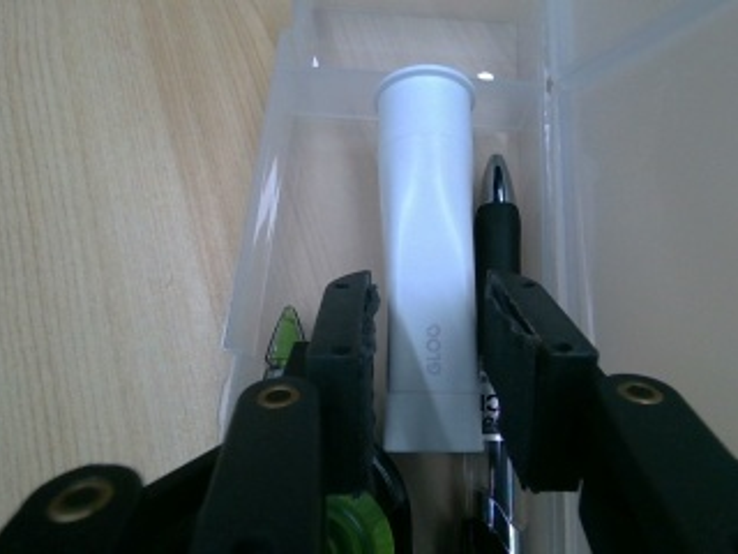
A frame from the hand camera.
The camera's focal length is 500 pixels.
Out of the black pen at (499,225) and the surface at (354,358), the one further from the camera is the black pen at (499,225).
Out of the surface at (610,287) and the surface at (545,462), the one further from the camera is the surface at (610,287).
Out of the white glue stick at (427,231) and the surface at (614,141), the one further from the camera is the surface at (614,141).
Out of the surface at (427,231) and the surface at (155,183), the one further from the camera is the surface at (155,183).
